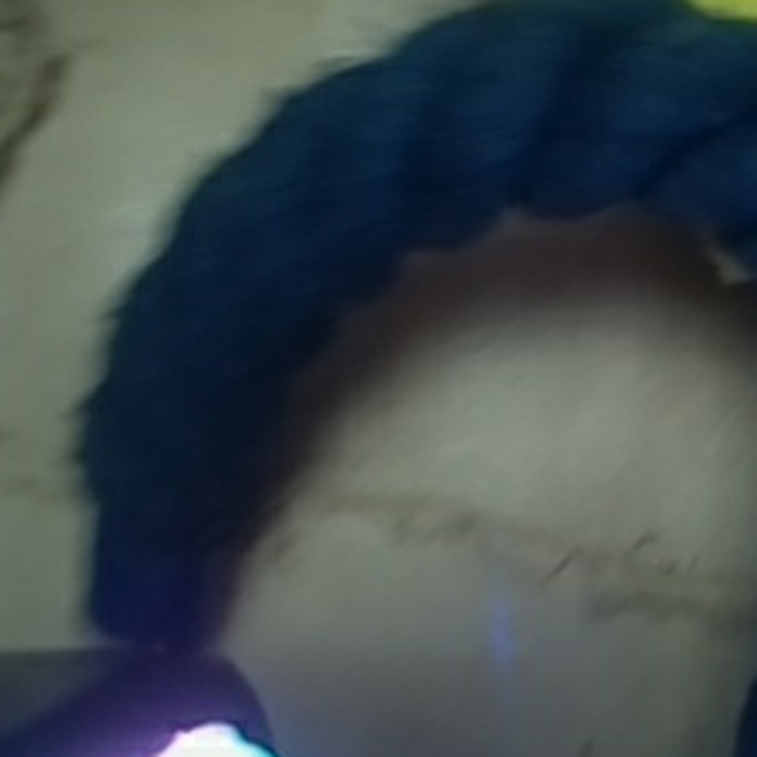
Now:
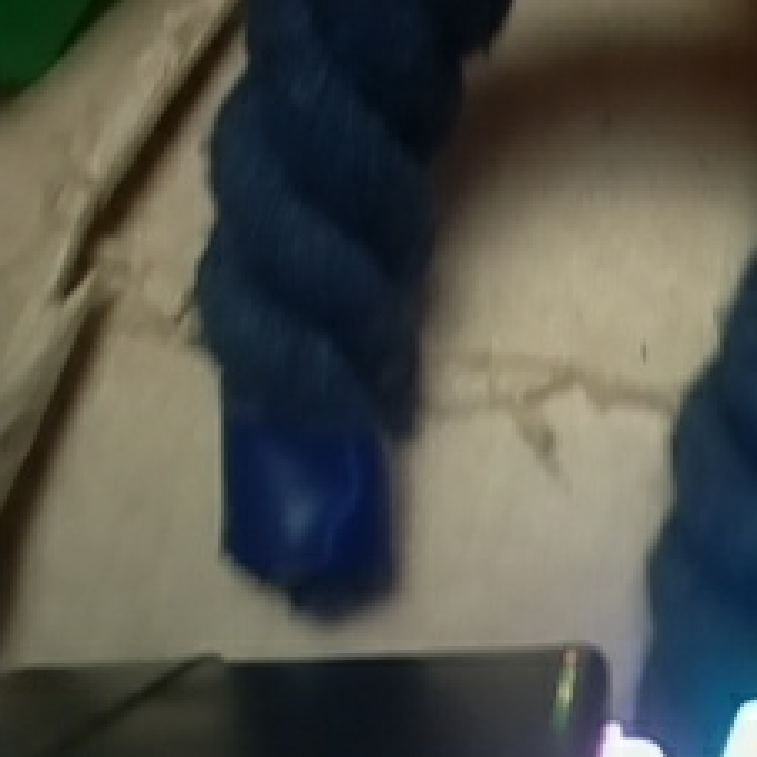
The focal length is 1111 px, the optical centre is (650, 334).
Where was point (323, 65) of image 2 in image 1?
moved
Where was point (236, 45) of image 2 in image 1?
out of view
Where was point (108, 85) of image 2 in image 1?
out of view
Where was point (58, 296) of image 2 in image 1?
out of view
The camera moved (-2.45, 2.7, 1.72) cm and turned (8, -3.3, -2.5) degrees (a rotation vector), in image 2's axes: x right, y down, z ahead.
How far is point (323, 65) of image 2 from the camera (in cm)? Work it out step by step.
Same point in image 1: it moved, so can't triangulate
Depth ≈ 7.2 cm
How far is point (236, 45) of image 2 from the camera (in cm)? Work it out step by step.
Same point in image 1: out of view, so can't triangulate
Depth ≈ 9.9 cm
